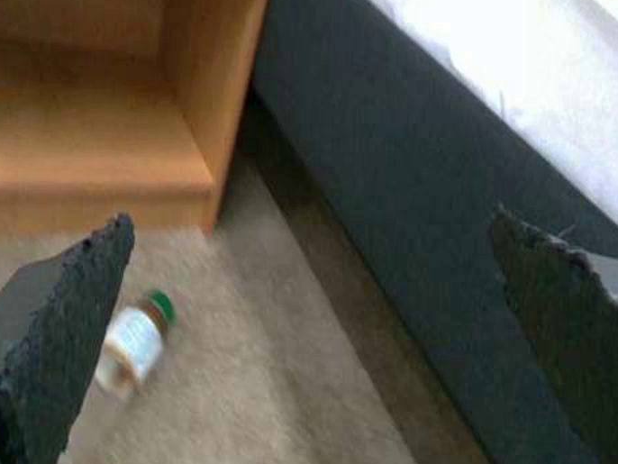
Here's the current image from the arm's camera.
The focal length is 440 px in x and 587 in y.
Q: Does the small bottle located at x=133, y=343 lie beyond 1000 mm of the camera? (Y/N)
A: N
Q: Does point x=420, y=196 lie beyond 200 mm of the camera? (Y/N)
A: Y
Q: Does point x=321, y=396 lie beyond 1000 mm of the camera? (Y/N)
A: N
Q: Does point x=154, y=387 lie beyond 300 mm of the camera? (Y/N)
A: Y
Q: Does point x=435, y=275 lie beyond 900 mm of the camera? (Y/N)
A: N
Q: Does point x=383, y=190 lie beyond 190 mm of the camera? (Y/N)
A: Y
